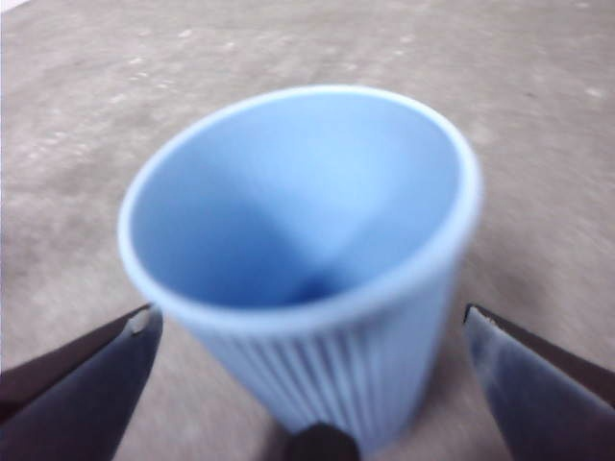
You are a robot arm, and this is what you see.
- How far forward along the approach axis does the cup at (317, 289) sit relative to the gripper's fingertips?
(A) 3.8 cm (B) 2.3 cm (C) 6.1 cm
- (B)
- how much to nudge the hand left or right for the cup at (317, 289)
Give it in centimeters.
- Right by 0.1 cm.
